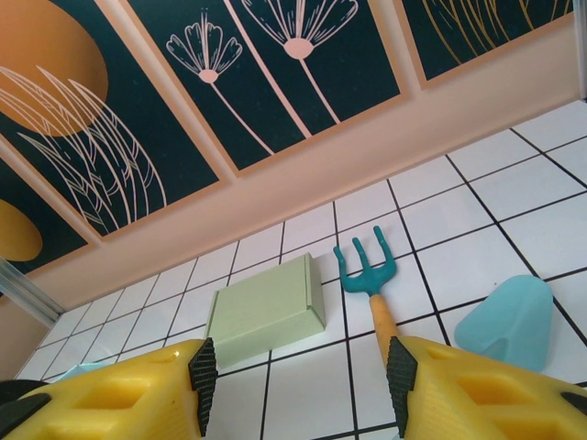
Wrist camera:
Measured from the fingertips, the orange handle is 12.0 inches away.
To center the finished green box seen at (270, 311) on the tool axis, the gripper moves 1.2 inches to the left and 8.5 inches down.
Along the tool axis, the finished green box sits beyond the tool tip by 10.9 inches.
